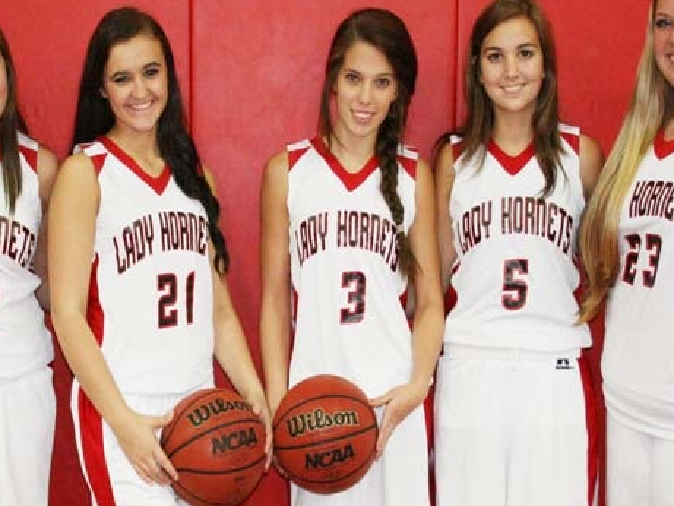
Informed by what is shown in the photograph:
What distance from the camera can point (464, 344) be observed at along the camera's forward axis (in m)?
2.14

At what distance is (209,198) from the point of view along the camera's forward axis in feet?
6.88

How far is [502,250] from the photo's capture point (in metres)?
2.14

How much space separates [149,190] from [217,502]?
2.18 ft

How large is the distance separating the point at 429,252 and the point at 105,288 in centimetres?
72

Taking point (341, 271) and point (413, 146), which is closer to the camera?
point (341, 271)

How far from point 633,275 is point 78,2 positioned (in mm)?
1513

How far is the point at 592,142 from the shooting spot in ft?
7.45

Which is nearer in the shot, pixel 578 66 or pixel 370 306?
pixel 370 306

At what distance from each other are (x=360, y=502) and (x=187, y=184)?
79cm

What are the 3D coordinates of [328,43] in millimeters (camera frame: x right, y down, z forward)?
(-24, -549, 2500)

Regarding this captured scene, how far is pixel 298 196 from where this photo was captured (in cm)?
217

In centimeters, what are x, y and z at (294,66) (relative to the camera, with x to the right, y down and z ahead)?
(-11, -49, 251)

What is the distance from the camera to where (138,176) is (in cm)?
202

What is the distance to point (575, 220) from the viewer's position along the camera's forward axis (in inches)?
85.9

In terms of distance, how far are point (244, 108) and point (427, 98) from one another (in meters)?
0.48

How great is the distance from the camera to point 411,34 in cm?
251

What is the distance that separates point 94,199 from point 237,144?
0.64m

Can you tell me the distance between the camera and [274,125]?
99.2 inches

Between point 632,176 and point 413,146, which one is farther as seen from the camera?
point 413,146

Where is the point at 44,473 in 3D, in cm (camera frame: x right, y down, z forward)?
(-65, 49, 208)
